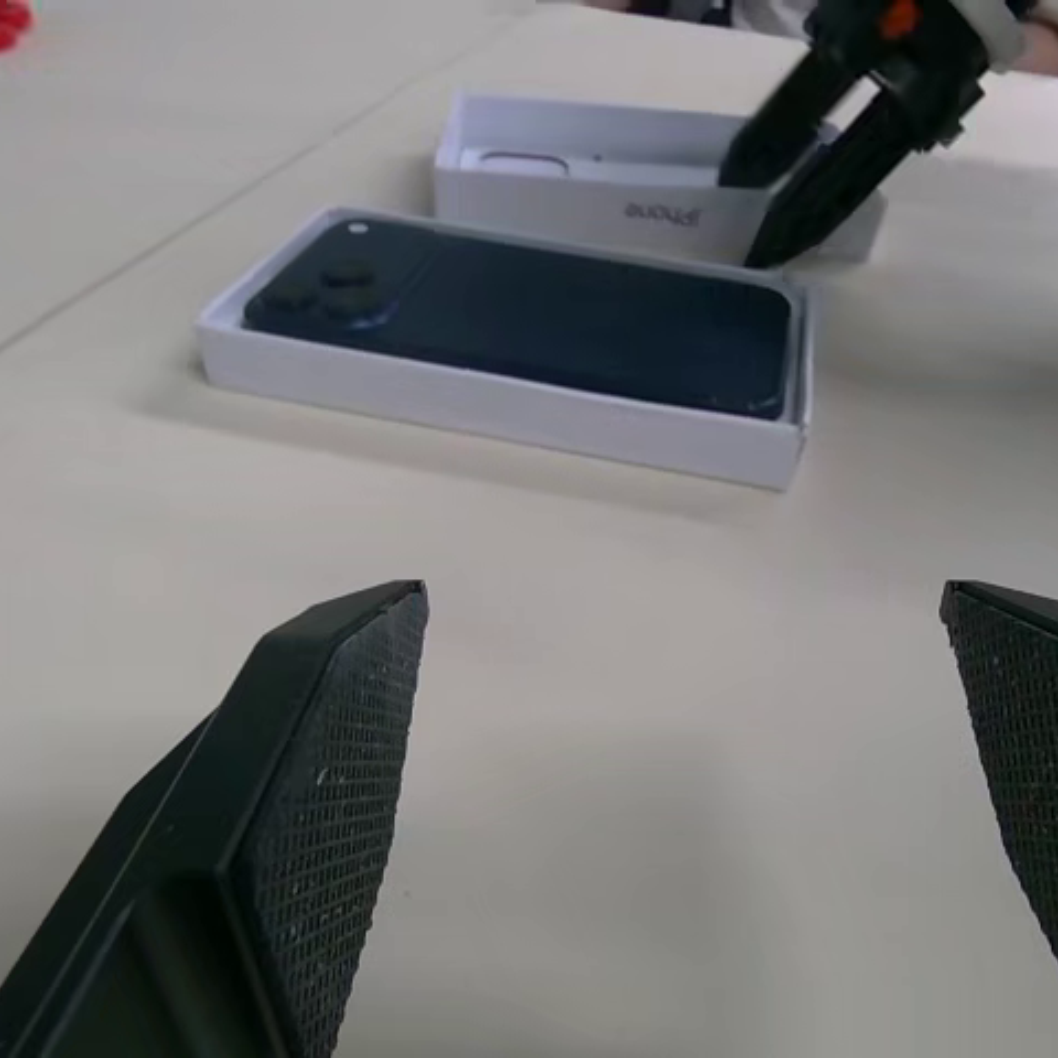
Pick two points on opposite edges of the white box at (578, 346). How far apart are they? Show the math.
Real size ≈ 17.1 cm
Edges: (233, 284), (810, 388)
Size in the image = √((810 − 233)² + (388 − 284)²) = 586 px
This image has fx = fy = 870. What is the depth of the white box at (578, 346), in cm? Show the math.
Depth = focal length × real size ÷ size in the image = 870 × 17.1 ÷ 586 = 25.4 cm
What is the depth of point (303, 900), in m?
0.065
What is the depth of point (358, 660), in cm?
7.9
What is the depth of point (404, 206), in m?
0.367
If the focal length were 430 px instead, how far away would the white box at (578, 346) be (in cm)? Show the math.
Depth = focal length × real size ÷ size in the image = 430 × 17.1 ÷ 586 = 12.5 cm
